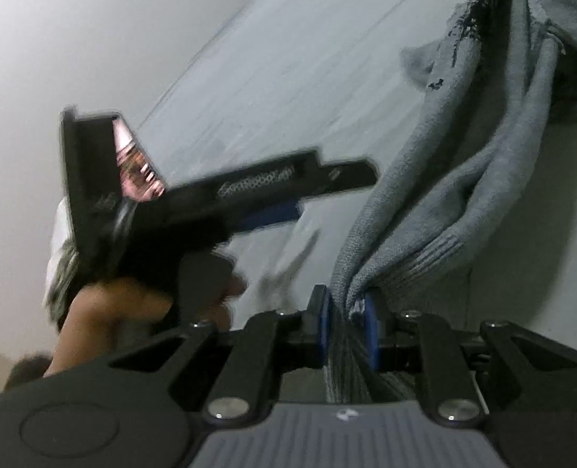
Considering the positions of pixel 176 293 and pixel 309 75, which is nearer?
pixel 176 293

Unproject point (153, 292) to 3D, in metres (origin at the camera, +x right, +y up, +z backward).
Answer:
(-0.076, -0.033, -0.210)

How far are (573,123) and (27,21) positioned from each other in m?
1.89

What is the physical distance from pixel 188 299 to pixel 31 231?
1.56 metres

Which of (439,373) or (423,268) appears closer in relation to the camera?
(439,373)

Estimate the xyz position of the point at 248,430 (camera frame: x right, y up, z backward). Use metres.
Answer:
(-0.007, -0.030, -0.055)

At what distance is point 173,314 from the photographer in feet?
0.71

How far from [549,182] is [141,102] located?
1.76 metres

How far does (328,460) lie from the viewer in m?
0.05

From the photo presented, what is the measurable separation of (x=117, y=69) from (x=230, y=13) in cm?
72.1

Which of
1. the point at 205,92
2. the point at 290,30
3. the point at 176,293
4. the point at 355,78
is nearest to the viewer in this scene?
the point at 176,293

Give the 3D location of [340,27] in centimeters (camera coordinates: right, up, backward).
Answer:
(7.7, 33.7, -57.5)

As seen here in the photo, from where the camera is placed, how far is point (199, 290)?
0.22 meters

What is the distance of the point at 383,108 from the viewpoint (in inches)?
14.51

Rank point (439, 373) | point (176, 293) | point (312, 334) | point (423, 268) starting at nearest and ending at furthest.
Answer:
point (439, 373) < point (312, 334) < point (423, 268) < point (176, 293)

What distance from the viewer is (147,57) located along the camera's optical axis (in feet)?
5.35

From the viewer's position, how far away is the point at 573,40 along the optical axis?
14.6cm

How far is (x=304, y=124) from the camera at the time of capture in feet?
1.51

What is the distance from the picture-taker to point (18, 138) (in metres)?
1.32

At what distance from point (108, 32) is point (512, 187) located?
1.87m

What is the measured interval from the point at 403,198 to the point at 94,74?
5.737 ft

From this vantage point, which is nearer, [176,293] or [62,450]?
[62,450]

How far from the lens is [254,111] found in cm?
59.8
